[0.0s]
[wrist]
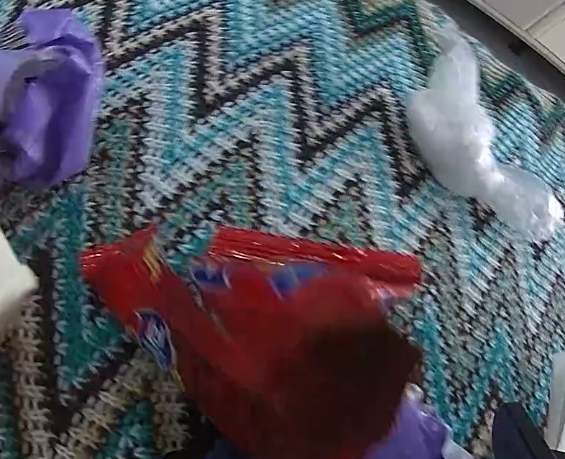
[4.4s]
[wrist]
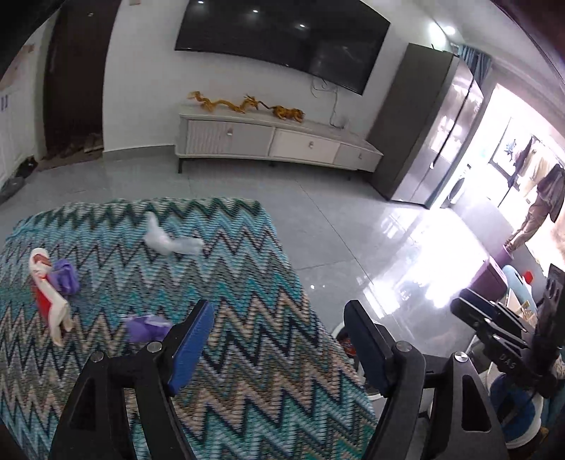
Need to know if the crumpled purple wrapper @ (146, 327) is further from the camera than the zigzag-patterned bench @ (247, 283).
Nope.

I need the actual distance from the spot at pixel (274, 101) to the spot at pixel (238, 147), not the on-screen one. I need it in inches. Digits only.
19.7

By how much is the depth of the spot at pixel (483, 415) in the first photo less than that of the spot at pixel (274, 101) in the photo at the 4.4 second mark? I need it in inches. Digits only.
48.7

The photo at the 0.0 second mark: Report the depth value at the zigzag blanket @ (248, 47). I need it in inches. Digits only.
5.6

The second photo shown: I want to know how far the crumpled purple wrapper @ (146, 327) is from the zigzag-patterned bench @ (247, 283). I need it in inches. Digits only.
6.1

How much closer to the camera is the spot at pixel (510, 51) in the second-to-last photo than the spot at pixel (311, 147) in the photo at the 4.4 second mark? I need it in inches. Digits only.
9.5

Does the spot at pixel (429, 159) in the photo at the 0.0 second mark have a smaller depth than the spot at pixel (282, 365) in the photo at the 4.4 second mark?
Yep.

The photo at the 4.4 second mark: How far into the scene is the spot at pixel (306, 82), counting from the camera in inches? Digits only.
51.8

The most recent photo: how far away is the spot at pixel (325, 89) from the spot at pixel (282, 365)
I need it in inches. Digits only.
73.3

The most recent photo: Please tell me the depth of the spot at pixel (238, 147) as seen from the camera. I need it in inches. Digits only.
50.7

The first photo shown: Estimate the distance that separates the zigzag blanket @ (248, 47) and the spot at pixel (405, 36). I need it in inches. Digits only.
3.0

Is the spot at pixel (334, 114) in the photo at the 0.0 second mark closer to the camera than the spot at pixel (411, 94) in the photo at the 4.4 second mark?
Yep.

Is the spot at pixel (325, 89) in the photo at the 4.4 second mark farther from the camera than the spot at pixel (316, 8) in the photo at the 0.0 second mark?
Yep.

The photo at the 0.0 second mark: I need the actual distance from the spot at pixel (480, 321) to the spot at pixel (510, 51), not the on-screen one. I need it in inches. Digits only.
57.8

